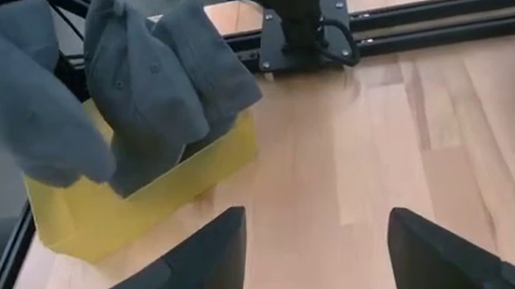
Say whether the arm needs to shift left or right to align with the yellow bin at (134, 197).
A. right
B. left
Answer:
B.
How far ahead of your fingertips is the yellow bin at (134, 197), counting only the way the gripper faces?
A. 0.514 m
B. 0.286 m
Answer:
B.
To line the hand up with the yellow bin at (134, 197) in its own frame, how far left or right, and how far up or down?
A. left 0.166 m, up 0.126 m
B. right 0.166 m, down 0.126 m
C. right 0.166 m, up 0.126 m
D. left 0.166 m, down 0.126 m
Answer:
D.
